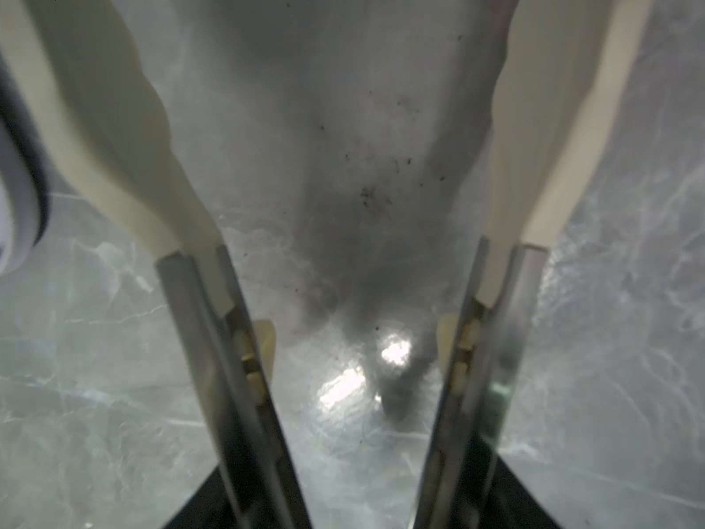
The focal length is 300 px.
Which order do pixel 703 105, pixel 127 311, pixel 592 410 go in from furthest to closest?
1. pixel 127 311
2. pixel 592 410
3. pixel 703 105

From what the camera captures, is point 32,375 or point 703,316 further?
point 32,375

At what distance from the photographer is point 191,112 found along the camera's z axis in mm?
95

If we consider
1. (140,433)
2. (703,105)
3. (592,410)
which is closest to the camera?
(703,105)

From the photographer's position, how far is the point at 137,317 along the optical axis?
0.128 meters

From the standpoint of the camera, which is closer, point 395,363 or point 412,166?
point 412,166

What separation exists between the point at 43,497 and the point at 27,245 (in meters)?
0.168

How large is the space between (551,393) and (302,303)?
9.2 cm

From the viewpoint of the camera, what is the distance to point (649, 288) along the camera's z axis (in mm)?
85

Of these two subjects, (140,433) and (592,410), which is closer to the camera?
(592,410)

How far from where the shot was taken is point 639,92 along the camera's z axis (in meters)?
0.072

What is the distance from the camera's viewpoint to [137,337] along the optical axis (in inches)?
5.17

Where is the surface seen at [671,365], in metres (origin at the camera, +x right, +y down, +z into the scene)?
(0.100, 0.030, 0.091)

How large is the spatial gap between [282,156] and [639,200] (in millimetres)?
103

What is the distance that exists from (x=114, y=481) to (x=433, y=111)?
23.2 centimetres

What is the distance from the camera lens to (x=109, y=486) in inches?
6.73

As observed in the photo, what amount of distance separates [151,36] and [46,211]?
0.262 ft

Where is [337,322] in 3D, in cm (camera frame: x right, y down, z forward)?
(-0.5, 2.0, 11.0)

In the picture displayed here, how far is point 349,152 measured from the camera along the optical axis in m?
0.090

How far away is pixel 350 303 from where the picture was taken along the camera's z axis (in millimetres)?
106

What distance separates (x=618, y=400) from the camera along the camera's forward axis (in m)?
0.098

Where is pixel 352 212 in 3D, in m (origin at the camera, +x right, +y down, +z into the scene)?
(0.001, -0.016, 0.096)
